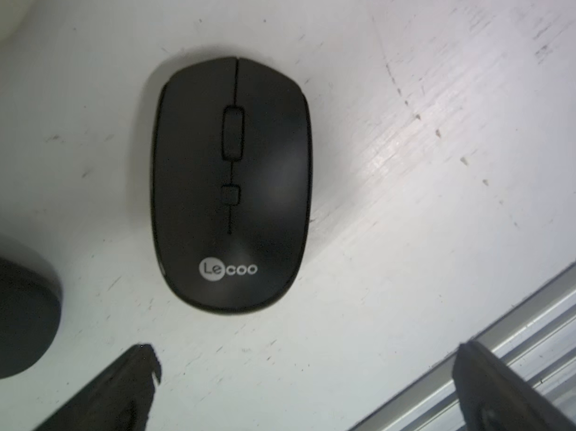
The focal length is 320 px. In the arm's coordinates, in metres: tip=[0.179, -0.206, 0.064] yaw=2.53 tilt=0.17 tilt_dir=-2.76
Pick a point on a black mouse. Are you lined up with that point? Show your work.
Black mouse: pixel (233, 144)
Going straight down, the gripper lands at: (297, 250)
Offset right in the picture ≈ -0.023 m
Offset up in the picture ≈ 0.055 m
Picture right, in the arm's axes = (cos(yaw), sin(yaw)) = (cos(2.53), sin(2.53)) = (-0.819, 0.574)
Picture up, in the arm's axes = (-sin(yaw), cos(yaw)) = (-0.574, -0.819)
Move = offset right × picture right + offset up × picture up = -0.023 × (-0.819, 0.574) + 0.055 × (-0.574, -0.819) = (-0.013, -0.058) m
Goal = tip + move = (0.179, -0.206) + (-0.013, -0.058) = (0.166, -0.264) m
Distance to move = √((-0.013)² + (-0.058)²) = 0.059 m
Lined up (within 0.02 m)? 0.059 ≥ 0.02, so no
